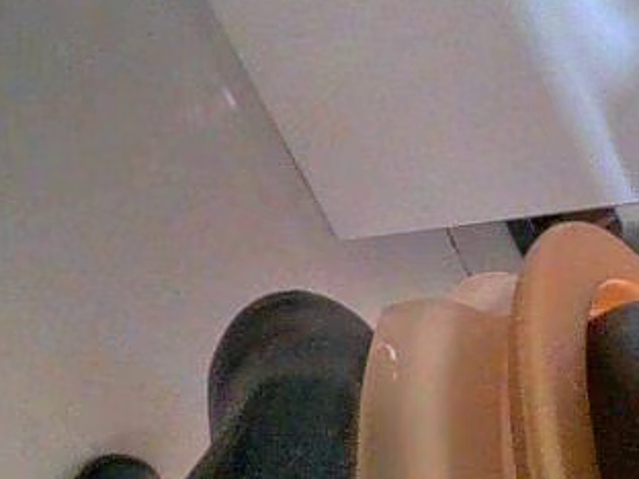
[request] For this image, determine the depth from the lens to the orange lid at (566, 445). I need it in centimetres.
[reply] 7.2 cm.
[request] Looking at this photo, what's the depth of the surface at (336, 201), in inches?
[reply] 23.6 in.
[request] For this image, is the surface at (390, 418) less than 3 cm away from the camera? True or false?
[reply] False.
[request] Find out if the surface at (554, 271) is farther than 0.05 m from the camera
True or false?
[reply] True.
